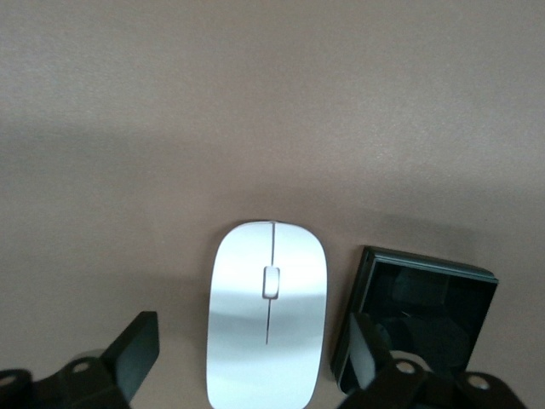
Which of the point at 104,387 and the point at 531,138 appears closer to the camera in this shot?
the point at 104,387

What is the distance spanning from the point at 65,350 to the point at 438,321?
7.84 inches

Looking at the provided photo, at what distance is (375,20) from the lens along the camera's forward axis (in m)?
0.158

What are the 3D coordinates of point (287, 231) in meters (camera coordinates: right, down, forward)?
(0.006, 0.011, 0.159)

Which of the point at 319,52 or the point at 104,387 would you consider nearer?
the point at 104,387

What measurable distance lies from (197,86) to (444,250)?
0.157 metres

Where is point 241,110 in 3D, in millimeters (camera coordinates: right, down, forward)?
(-16, -48, 161)

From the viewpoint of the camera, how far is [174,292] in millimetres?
175

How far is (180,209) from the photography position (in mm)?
167

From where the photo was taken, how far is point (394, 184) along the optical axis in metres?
0.174

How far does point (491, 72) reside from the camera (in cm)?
16.7

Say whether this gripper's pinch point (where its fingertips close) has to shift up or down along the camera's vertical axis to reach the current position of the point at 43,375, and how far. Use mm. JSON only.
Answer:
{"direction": "down", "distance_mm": 28}

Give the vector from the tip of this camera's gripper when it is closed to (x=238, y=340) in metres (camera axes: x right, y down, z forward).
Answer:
(-0.007, 0.001, -0.007)

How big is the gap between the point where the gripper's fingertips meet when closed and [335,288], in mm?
50

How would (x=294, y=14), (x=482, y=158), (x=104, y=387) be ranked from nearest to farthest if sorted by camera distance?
(x=104, y=387), (x=294, y=14), (x=482, y=158)

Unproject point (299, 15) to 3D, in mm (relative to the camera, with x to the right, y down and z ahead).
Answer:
(11, -91, 155)

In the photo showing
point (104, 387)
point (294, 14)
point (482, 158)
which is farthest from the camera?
point (482, 158)

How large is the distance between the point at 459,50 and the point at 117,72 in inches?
6.58

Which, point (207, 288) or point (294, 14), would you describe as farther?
point (207, 288)

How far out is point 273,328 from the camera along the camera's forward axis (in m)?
0.156

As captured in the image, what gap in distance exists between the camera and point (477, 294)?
0.564 feet

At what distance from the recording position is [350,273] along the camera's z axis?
180 mm

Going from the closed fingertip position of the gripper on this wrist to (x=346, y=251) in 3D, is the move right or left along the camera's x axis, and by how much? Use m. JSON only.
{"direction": "right", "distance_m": 0.049}

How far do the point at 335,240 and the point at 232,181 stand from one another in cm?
6.3

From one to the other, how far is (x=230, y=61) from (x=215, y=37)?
0.042ft

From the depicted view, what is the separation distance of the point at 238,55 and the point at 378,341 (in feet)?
0.456

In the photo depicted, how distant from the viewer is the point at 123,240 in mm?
167
